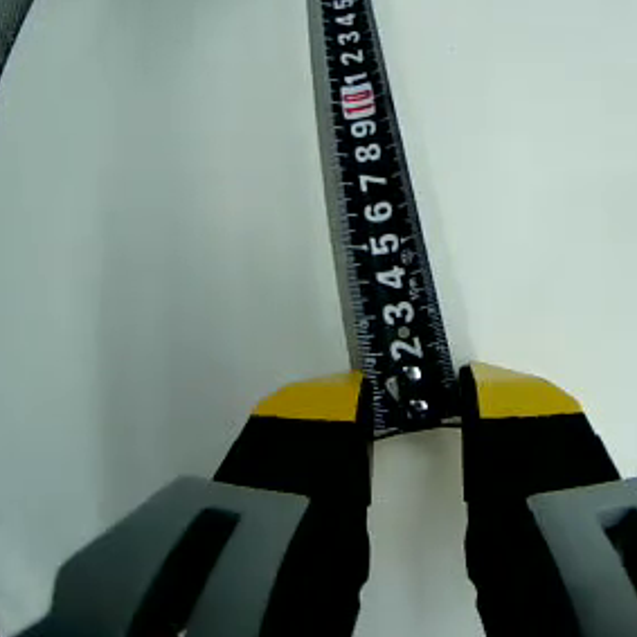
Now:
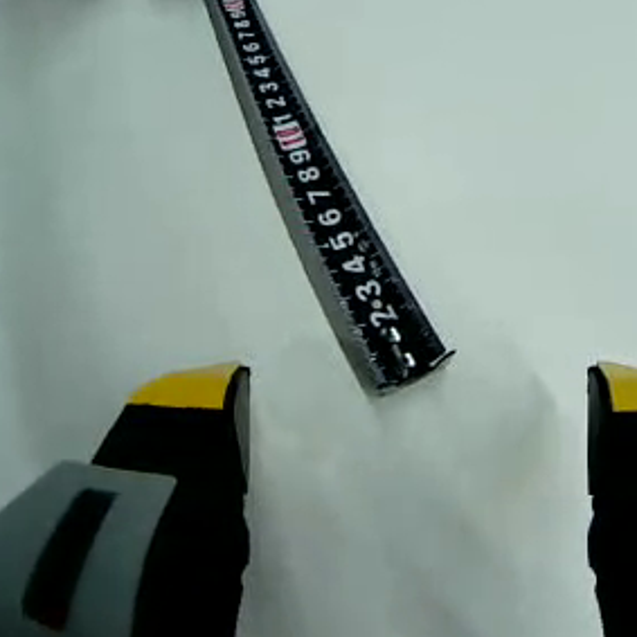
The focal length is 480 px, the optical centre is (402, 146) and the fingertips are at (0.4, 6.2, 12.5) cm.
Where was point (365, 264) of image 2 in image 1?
[404, 280]
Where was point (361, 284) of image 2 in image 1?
[392, 304]
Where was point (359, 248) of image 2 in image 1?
[401, 258]
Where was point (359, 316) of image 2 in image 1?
[377, 343]
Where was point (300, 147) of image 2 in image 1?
[366, 116]
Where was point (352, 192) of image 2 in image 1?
[409, 185]
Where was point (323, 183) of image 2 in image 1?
[381, 167]
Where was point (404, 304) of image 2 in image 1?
[433, 343]
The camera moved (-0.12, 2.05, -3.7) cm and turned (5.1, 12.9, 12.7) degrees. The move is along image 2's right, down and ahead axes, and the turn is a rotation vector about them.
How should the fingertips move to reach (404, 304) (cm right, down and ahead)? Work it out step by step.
Match in image 1: (433, 343)
Lens distortion: too large to triangulate
Depth by eye ≈ 14.1 cm
Right of the camera ≈ 0.0 cm
Down from the camera ≈ 4.8 cm
From the fingertips = (right, down, depth) − fingertips = (0.0, 4.8, 14.1) − (0.4, 6.2, 12.5) = (-0.4, -1.4, 1.6) cm
If I closed now, would that point be between the fingertips? no
